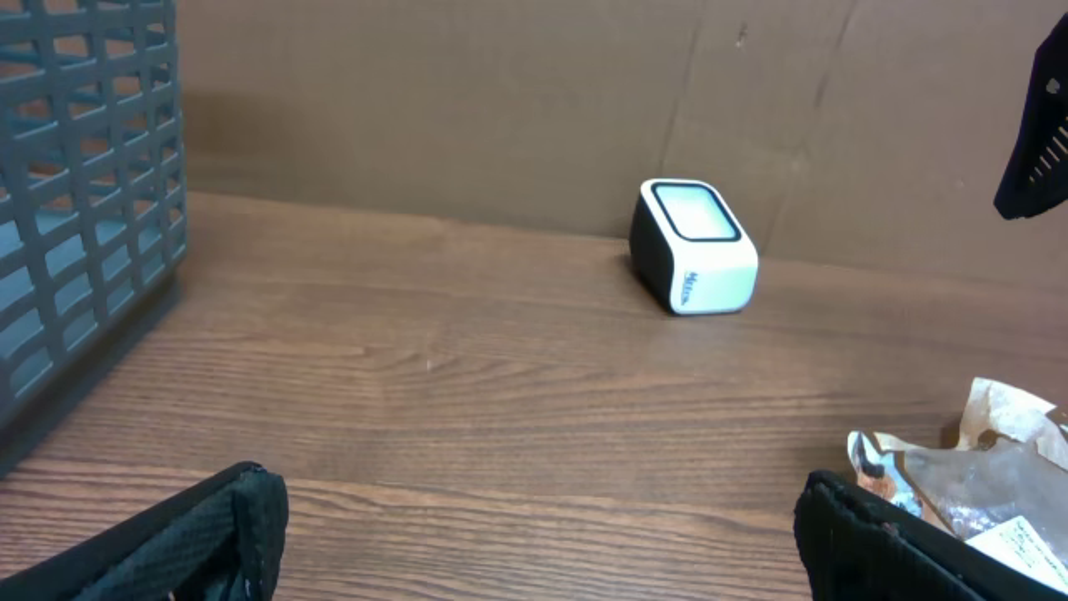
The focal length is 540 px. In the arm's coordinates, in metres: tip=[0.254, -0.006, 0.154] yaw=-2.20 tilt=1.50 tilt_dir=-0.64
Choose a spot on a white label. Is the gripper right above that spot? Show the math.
White label: at (1010, 541)
Spot straight below the gripper: below the picture
Offset right in the picture ≈ 0.254 m
Offset up in the picture ≈ 0.105 m
Picture right, in the arm's axes = (cos(yaw), sin(yaw)) = (cos(-2.20), sin(-2.20)) = (-0.589, -0.808)
Picture up, in the arm's axes = (-sin(yaw), cos(yaw)) = (0.808, -0.589)
Move = offset right * picture right + offset up * picture up = 0.254 * (-0.589, -0.808) + 0.105 * (0.808, -0.589) = (-0.065, -0.267) m
New position = tip + move = (0.254, -0.006) + (-0.065, -0.267) = (0.189, -0.273) m
Length of the move = sqrt((-0.065)^2 + (-0.267)^2) = 0.275 m
Lined up (within 0.02 m)? 0.275 >= 0.02, so no
